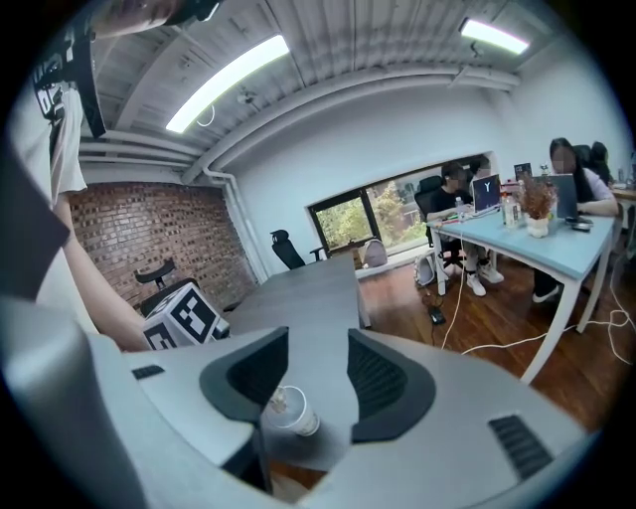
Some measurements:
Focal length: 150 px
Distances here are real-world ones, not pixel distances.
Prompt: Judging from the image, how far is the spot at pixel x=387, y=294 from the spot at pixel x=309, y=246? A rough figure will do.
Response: 1.4m.

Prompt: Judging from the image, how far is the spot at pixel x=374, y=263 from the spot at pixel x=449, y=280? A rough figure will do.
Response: 1.1m.

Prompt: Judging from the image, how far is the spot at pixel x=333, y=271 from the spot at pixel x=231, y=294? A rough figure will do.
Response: 1.8m.

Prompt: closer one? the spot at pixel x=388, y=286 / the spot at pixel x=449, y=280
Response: The spot at pixel x=449, y=280.

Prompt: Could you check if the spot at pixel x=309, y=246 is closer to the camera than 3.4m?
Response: Yes.

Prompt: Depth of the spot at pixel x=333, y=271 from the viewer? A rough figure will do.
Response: 0.9m.

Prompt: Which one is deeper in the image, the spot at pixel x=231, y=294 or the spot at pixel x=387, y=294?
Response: The spot at pixel x=231, y=294.

